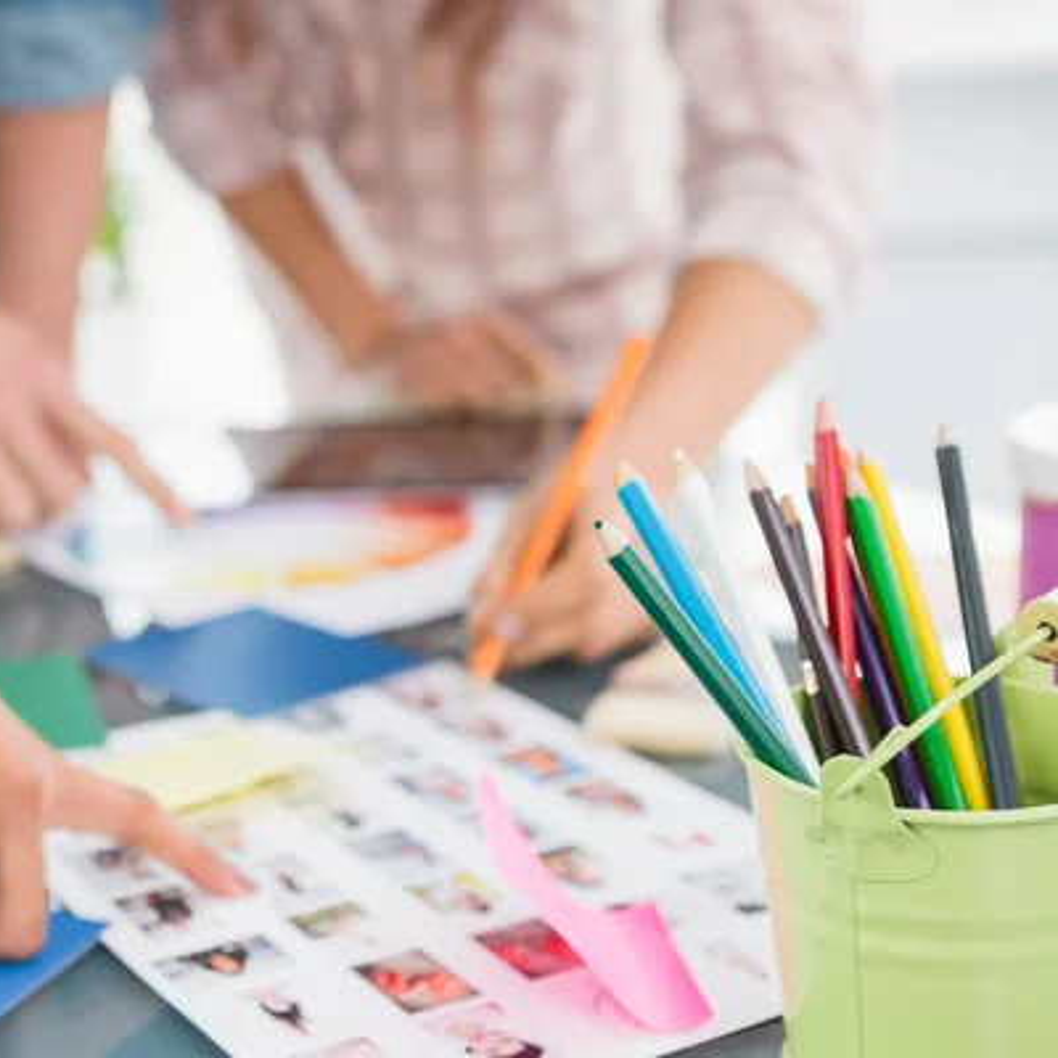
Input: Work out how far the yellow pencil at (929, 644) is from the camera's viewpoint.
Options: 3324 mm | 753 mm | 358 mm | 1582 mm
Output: 753 mm
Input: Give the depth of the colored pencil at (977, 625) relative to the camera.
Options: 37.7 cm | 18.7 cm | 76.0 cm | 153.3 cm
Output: 76.0 cm
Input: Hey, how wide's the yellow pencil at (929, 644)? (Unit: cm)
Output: 0.6 cm
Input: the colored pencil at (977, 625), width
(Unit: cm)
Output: 0.7 cm
